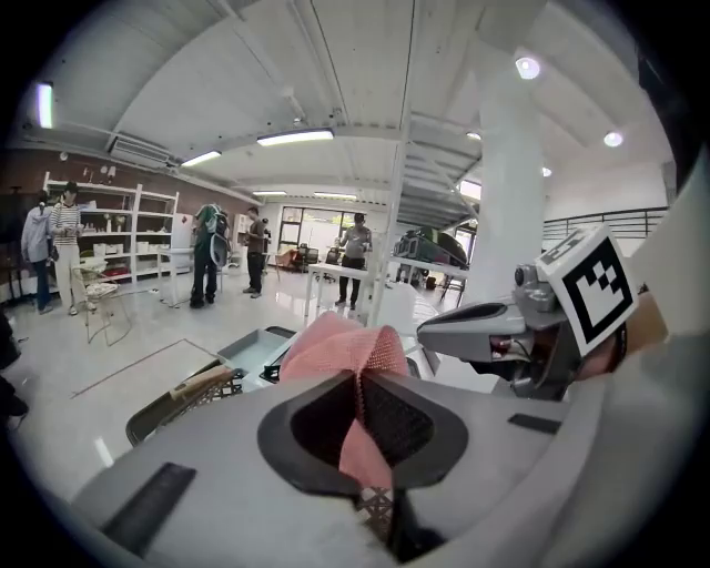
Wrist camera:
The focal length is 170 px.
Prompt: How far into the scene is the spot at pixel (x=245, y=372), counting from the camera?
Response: Around 0.4 meters.

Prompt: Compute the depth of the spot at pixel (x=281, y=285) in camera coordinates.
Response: Around 3.6 meters.

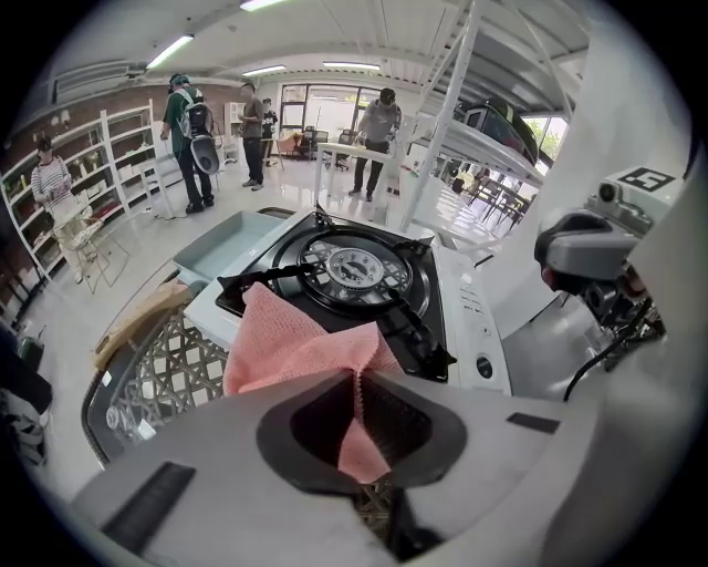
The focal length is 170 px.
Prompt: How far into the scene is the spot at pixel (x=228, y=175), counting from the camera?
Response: Around 2.6 meters.

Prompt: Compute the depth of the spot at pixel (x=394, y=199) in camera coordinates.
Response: Around 2.3 meters.

